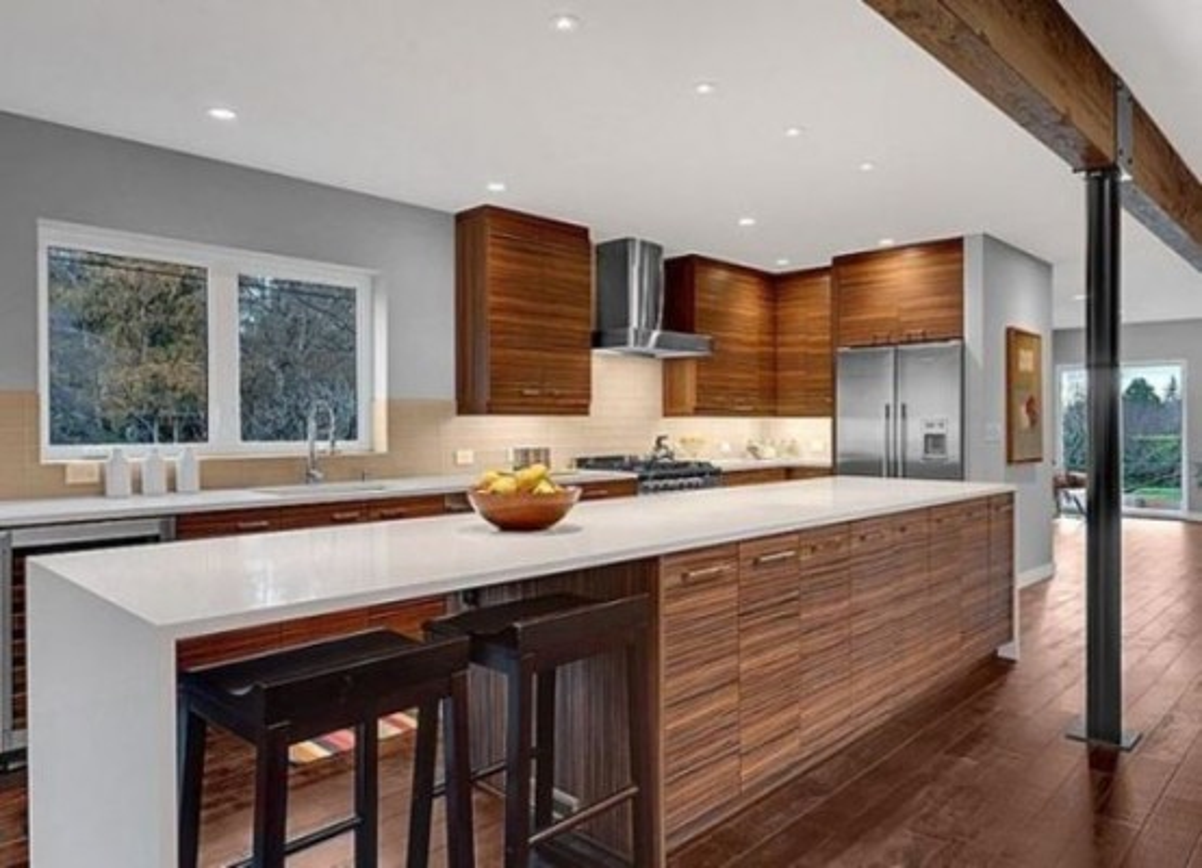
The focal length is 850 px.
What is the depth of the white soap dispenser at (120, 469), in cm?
376.4
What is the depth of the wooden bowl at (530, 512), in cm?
250.0
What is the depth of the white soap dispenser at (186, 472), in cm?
400.0
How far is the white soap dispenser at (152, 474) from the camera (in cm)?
388.5
